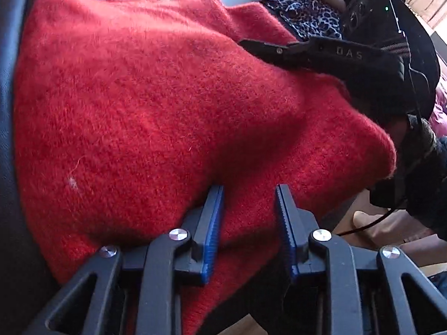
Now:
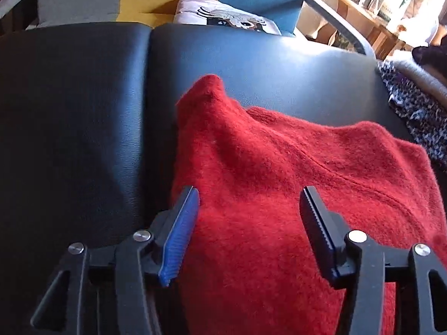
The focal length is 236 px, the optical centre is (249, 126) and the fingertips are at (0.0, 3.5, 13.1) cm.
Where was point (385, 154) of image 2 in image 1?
[215, 9]
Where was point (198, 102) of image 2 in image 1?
out of view
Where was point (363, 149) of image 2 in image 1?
[193, 2]
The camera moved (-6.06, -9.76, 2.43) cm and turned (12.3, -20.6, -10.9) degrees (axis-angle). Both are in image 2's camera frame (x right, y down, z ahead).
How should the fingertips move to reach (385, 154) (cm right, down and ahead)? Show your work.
Match in image 1: (215, 9)
Lens distortion: too large to triangulate
Estimated depth ≈ 19.2 cm
Right of the camera ≈ 12.7 cm
Down from the camera ≈ 2.6 cm
Offset = (right, down, depth) - fingertips = (12.7, 2.6, 19.2) - (0.0, 3.5, 13.1) = (12.7, -0.9, 6.1) cm
Between the fingers? no
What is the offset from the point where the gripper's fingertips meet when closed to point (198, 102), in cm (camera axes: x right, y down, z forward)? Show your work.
Match in image 1: out of view, so can't triangulate
Estimated depth ≈ 19.2 cm
Right of the camera = (x - centre x) · depth / focal length = (198 - 249) · 19.2 / 236 = -4.1 cm
Down from the camera = (y - centre y) · depth / focal length = (102 - 126) · 19.2 / 236 = -2.0 cm
Offset = (right, down, depth) - fingertips = (-4.1, -2.0, 19.2) - (0.0, 3.5, 13.1) = (-4.1, -5.5, 6.1) cm
Between the fingers? no
